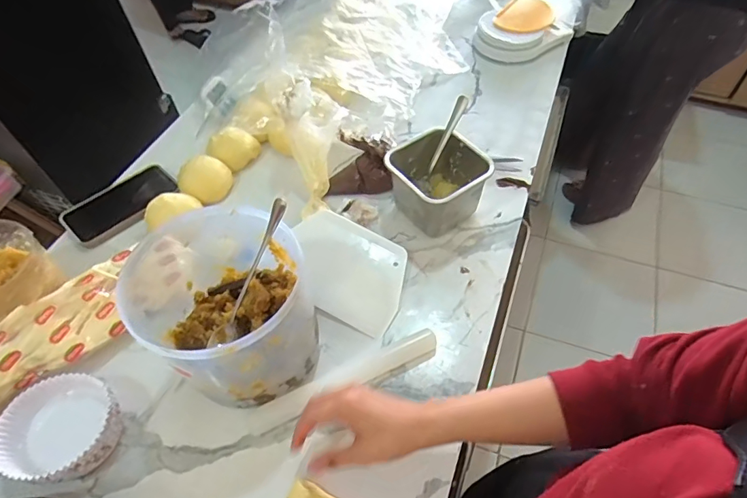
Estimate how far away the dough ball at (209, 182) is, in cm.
67.5
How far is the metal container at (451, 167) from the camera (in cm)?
64.3
